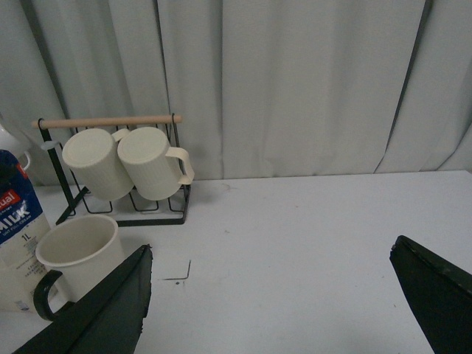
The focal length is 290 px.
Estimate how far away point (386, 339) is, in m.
0.333
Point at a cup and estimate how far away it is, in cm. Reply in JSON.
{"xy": [150, 160], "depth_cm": 41.4}
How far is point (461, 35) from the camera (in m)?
0.471
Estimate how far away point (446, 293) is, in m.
0.076
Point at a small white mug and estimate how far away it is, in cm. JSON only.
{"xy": [82, 248], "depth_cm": 40.4}
